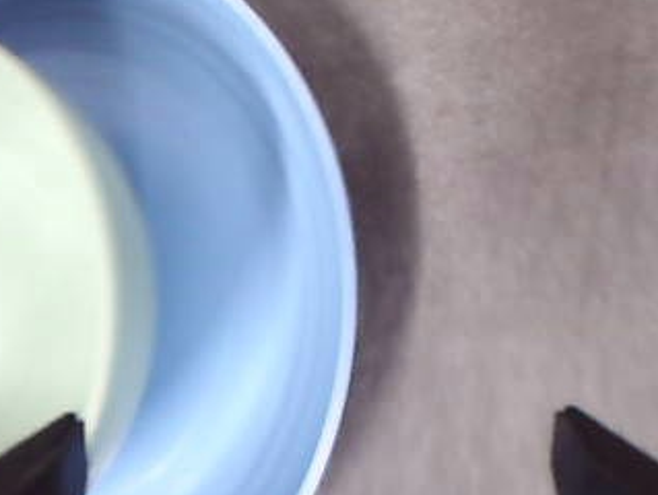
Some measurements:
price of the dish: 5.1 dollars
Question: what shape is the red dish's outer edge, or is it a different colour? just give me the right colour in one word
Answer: blue

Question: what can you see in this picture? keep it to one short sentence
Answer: a blue round dish with a pale green round thing in it, on a greyish-brown surface, with two dark gripper tips at the bottom.

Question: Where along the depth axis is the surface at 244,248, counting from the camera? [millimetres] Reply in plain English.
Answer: Looking through the camera, the surface at 244,248 is about 239 mm away.

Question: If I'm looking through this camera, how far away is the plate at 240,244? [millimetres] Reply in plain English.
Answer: Relative to the camera, the plate at 240,244 sits at a depth of 239 mm.

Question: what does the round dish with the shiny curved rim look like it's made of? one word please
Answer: plastic

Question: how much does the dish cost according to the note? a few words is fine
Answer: 5.1 dollars

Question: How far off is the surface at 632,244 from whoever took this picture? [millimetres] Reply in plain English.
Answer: The surface at 632,244 sits 214 mm from the camera.

